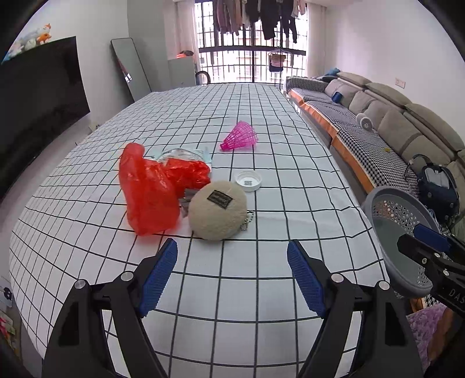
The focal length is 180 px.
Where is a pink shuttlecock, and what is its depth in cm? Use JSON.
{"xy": [239, 136], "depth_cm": 32.7}
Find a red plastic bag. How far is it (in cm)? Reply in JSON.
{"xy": [148, 189], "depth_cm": 15.3}
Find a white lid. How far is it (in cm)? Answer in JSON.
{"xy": [247, 180], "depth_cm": 27.7}
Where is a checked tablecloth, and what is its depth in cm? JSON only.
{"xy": [261, 290], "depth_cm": 15.9}
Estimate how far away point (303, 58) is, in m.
2.806
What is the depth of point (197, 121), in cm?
47.3
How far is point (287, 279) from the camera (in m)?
0.165
